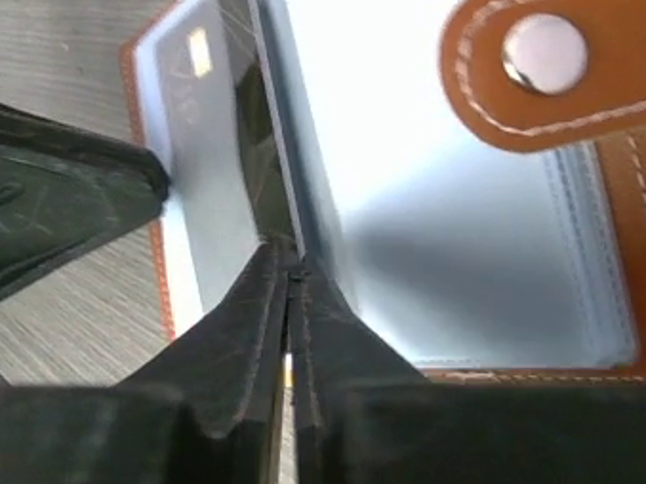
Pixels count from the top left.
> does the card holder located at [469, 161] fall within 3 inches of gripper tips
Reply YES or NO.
YES.
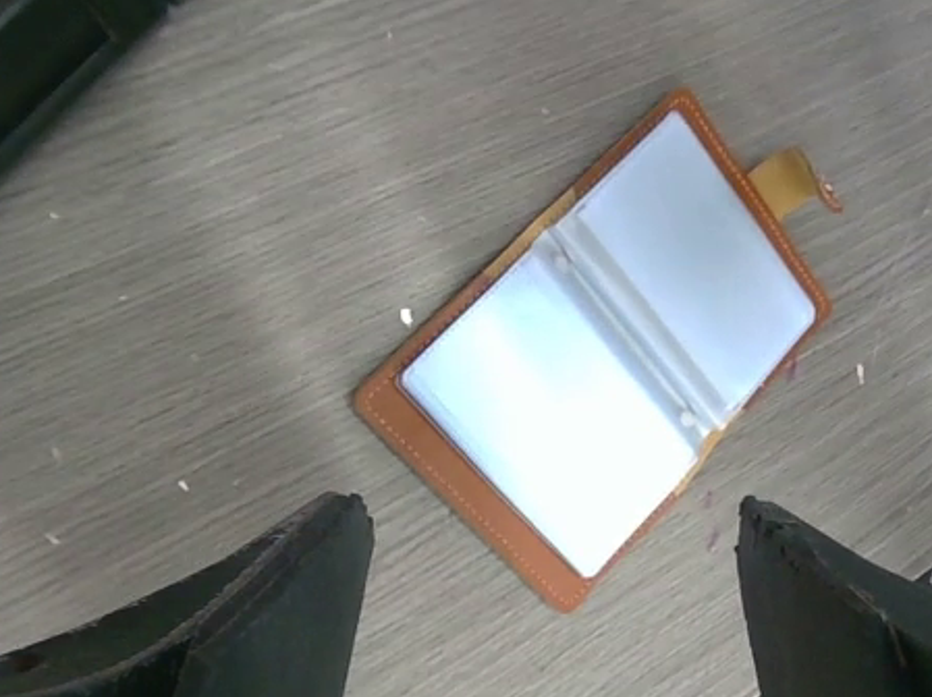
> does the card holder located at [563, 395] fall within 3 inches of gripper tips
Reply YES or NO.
NO.
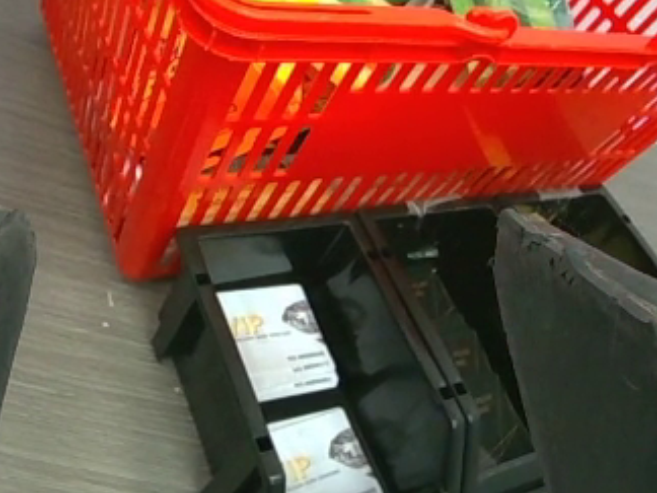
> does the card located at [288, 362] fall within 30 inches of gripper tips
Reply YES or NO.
YES.
